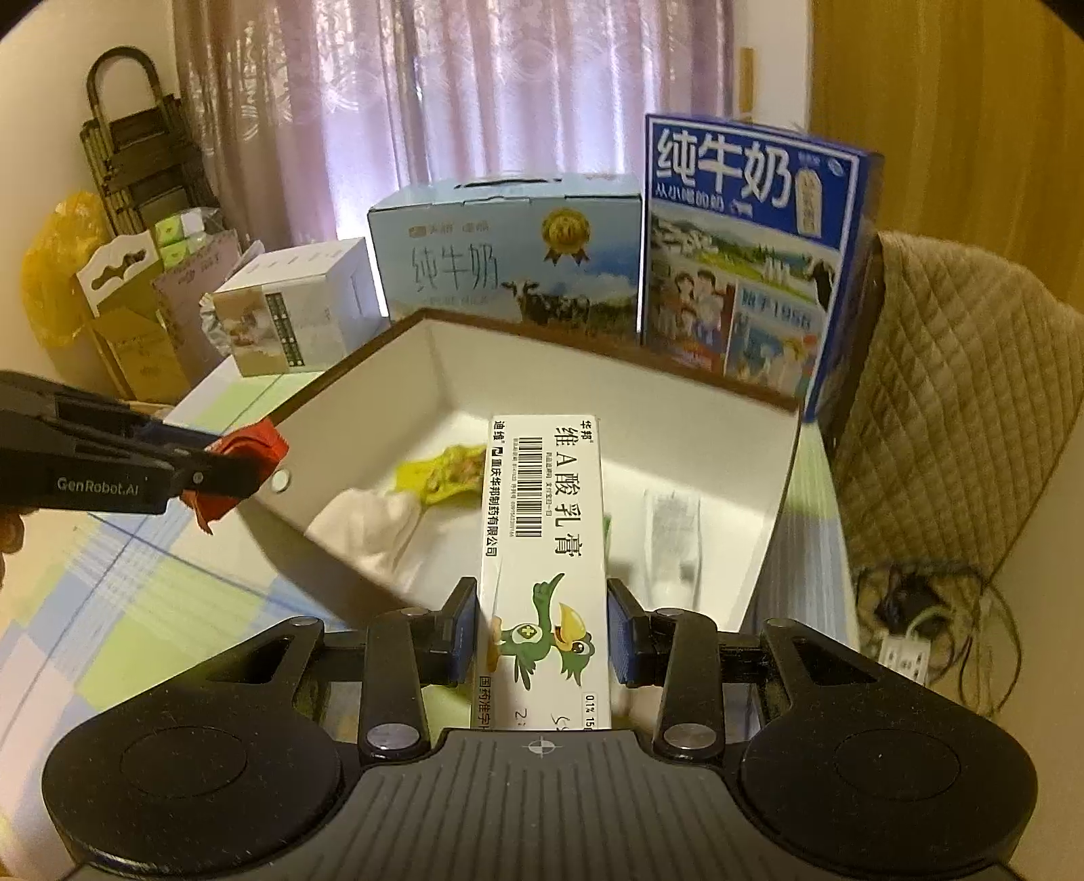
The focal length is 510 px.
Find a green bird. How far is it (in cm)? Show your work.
Location: (540, 642)
Endpoints: (488, 664), (583, 623)
Apparent size = sqrt((583 - 488)^2 + (664 - 623)^2) = 103 px
Real size: about 2.6 cm
Distance from the camera = focal length * real size / apparent size = 510 * 2.6 / 103 = 12.9 cm
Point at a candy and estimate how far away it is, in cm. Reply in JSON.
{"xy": [265, 438], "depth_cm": 21.9}
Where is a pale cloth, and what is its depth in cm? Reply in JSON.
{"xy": [369, 529], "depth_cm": 35.0}
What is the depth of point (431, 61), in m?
1.044
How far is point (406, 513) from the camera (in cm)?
36.7
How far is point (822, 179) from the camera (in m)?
0.326
